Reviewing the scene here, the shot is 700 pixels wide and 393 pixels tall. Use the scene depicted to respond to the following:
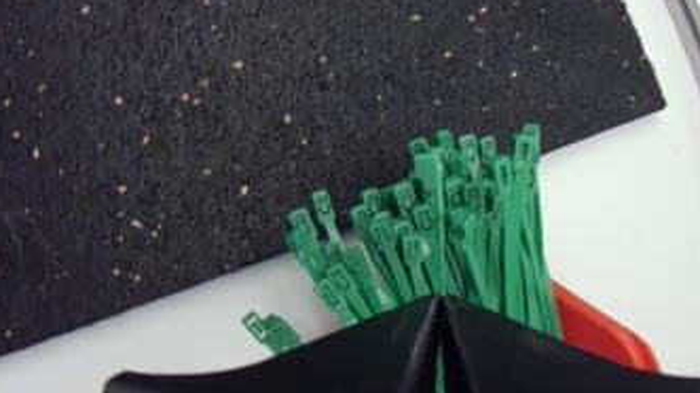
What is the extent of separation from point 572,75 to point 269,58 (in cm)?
21.2

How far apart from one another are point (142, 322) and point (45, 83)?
0.488 ft

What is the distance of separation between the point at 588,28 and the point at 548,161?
4.59 inches

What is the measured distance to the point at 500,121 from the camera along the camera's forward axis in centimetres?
29.7

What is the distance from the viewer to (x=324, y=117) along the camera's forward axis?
27.4cm

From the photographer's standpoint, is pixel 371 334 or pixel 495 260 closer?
pixel 371 334

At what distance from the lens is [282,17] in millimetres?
274

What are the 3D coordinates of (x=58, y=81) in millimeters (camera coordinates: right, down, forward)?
(-177, -64, 242)

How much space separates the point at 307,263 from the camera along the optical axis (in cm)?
19.7

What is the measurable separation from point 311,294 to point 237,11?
0.561 ft

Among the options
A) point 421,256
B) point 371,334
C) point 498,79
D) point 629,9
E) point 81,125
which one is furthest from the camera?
point 629,9

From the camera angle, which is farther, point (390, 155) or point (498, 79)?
point (498, 79)

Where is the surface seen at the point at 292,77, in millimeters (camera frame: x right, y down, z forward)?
(-34, -68, 272)

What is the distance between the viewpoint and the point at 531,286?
210 millimetres

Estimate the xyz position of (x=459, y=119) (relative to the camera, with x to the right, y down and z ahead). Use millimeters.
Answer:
(68, -48, 292)

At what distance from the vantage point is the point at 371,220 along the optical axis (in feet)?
0.662

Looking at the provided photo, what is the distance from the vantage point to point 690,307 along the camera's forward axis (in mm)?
336

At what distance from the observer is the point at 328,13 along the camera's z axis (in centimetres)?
28.0

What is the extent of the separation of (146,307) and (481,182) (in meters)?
0.191

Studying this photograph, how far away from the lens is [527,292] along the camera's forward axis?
208mm

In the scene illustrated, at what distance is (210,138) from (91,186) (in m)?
0.075

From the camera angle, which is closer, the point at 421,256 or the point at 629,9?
the point at 421,256

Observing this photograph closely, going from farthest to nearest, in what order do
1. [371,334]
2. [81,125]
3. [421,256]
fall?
[81,125]
[421,256]
[371,334]
